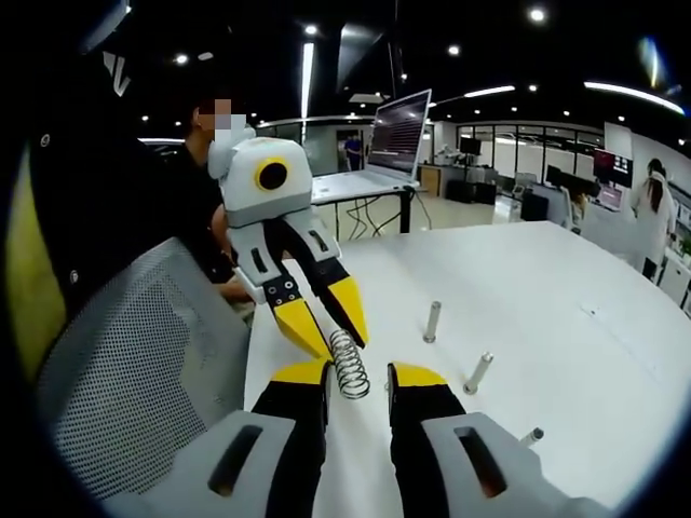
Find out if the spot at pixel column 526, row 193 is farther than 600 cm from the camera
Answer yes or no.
No

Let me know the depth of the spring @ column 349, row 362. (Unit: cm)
About 12 cm

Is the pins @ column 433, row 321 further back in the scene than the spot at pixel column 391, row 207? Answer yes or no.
No

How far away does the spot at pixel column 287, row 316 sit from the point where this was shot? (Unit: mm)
About 137 mm

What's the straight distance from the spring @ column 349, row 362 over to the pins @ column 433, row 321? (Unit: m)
About 0.17 m

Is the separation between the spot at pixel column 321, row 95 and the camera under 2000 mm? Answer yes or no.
No

